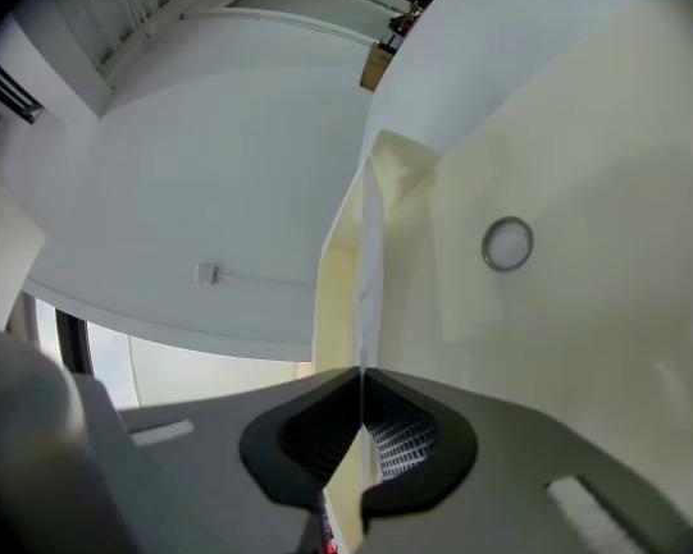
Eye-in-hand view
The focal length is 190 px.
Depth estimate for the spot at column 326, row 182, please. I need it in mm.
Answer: approximately 932 millimetres
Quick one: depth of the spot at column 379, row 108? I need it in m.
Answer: approximately 0.358 metres
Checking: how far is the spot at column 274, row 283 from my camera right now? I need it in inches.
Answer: approximately 35.0 inches
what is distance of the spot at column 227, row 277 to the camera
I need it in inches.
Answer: approximately 32.5 inches
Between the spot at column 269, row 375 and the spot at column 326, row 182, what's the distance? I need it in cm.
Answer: approximately 125.4 centimetres
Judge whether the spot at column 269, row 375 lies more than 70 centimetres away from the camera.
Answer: yes
